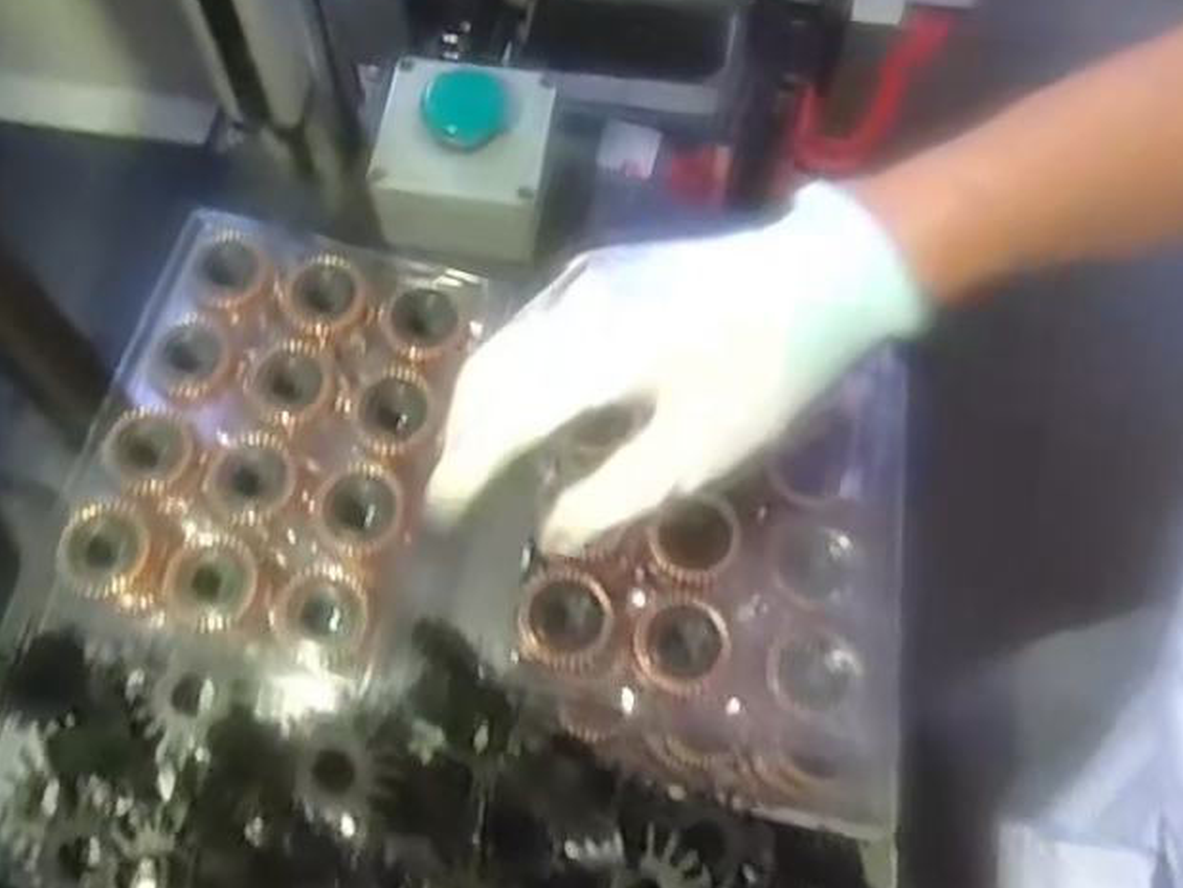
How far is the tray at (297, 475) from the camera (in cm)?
49.7
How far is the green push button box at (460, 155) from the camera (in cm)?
55.5
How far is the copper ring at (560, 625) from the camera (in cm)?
46.1
